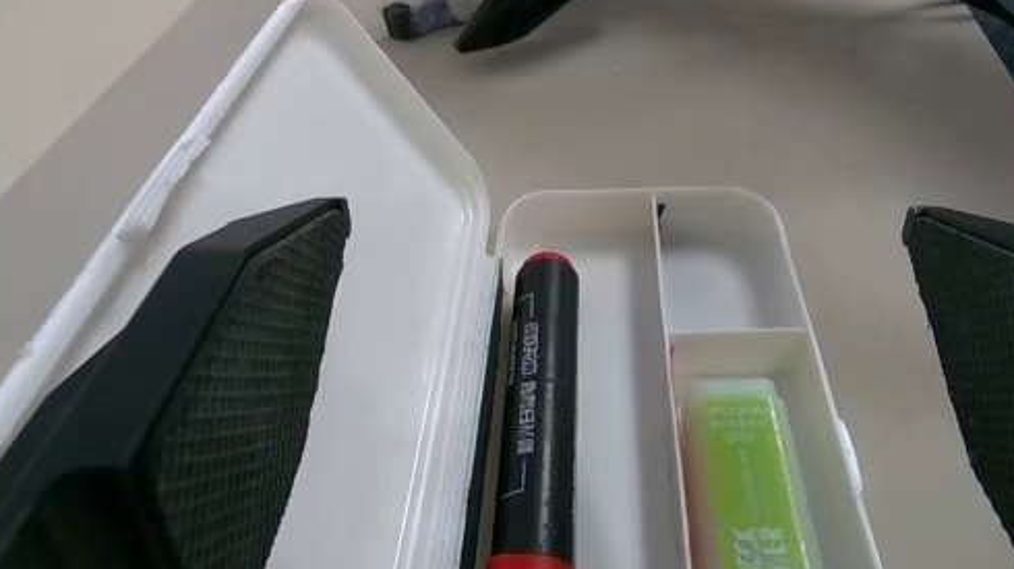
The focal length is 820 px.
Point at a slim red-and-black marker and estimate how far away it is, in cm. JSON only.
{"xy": [530, 567], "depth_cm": 17.7}
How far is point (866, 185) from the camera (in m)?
0.29
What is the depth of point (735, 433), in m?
0.21
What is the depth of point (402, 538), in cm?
18.2
